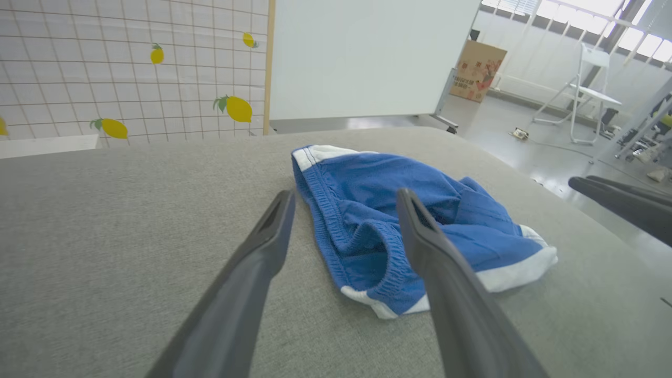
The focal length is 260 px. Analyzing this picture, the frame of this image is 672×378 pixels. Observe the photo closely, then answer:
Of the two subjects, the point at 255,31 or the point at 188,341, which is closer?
the point at 188,341

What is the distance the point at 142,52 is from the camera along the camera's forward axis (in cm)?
62.0

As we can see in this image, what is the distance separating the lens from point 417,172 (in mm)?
246

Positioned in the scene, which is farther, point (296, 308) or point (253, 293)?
point (296, 308)

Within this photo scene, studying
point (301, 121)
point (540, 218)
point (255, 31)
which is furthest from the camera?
point (301, 121)

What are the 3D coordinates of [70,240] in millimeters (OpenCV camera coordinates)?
(-196, 47, 181)

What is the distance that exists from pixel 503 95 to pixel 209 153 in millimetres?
3785

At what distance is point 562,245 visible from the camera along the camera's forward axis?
311 mm

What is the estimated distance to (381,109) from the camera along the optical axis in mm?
1378

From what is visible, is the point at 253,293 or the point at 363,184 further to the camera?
the point at 363,184

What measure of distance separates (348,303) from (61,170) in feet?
1.003

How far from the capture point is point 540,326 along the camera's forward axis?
0.212 metres

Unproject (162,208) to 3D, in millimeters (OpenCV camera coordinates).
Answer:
(-152, 27, 224)

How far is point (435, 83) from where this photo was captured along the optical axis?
1.472 m

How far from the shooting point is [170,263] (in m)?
0.183

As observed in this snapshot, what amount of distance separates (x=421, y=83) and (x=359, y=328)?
1.461m

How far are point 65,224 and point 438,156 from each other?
481mm

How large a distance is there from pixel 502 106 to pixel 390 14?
2.455m

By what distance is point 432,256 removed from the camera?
75mm

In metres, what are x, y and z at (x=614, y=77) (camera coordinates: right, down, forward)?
(2.900, -1.034, 2.486)

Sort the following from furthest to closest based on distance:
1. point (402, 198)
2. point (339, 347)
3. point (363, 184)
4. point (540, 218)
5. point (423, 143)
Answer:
1. point (423, 143)
2. point (540, 218)
3. point (363, 184)
4. point (339, 347)
5. point (402, 198)

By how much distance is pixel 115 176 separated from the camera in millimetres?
250

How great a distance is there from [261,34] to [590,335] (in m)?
0.881
